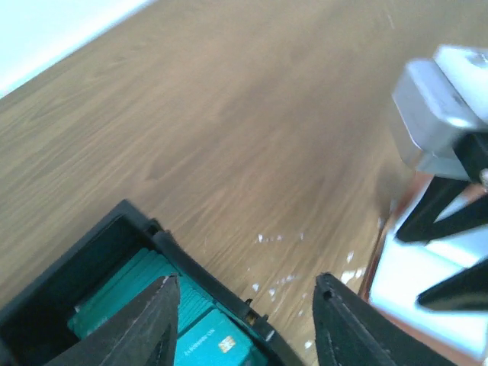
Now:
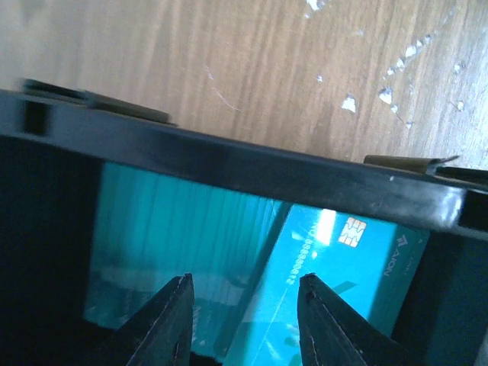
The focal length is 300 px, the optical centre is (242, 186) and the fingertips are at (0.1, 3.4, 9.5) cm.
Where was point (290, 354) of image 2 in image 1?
out of view
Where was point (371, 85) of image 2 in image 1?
[268, 283]
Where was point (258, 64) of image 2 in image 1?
[227, 249]
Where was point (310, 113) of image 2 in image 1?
[237, 281]
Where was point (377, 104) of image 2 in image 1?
[267, 293]
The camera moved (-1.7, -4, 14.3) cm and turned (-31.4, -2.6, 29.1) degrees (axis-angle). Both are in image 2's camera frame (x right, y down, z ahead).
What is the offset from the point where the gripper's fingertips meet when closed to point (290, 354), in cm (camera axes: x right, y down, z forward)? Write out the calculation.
Match in image 1: out of view, so can't triangulate
Depth by eye ≈ 12.7 cm
Right of the camera = (x - centre x) * depth / focal length = (290 - 242) * 12.7 / 300 = 2.0 cm
Down from the camera = (y - centre y) * depth / focal length = (354 - 186) * 12.7 / 300 = 7.1 cm
Offset = (right, down, depth) - fingertips = (2.0, 7.1, 12.7) - (0.1, 3.4, 9.5) = (1.9, 3.7, 3.2) cm
Between the fingers? no
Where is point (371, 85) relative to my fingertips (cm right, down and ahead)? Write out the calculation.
Match in image 1: (268, 283)
Lens distortion: small
Without the rotation = (268, 283) rotated by (31.4, 2.6, -29.1) degrees = (283, 93)
Parallax in x = 283 - 371 = -88 px
Pixels from centre = 283 - 242 = 41 px
Depth = (focal length * move right - pixels from centre * move ahead) / parallax = (300 * (-1.7) - 41 * 14.3) / (-88) = (-510 - 586.3) / (-88) = -1096.3 / (-88) = 12.5 cm
Right of the camera = (x - centre x) * depth / focal length = (371 - 242) * 12.5 / 300 = 5.4 cm
Down from the camera = (y - centre y) * depth / focal length = (85 - 186) * 12.5 / 300 = -4.2 cm
Offset = (right, down, depth) - fingertips = (5.4, -4.2, 12.5) - (0.1, 3.4, 9.5) = (5.3, -7.6, 3.0) cm
Between the fingers? no
